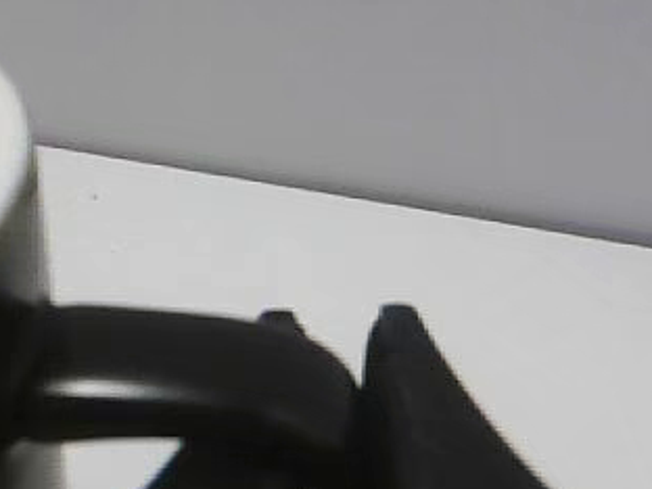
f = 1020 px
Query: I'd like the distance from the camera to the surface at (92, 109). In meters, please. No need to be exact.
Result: 0.36 meters
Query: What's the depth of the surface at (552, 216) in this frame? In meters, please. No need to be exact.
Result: 0.35 meters
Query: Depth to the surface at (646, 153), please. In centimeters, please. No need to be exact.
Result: 33 centimeters
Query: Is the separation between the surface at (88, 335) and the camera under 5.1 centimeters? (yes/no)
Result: no
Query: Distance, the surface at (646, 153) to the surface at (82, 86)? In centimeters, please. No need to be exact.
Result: 19 centimeters
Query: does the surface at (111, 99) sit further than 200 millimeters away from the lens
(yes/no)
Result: yes
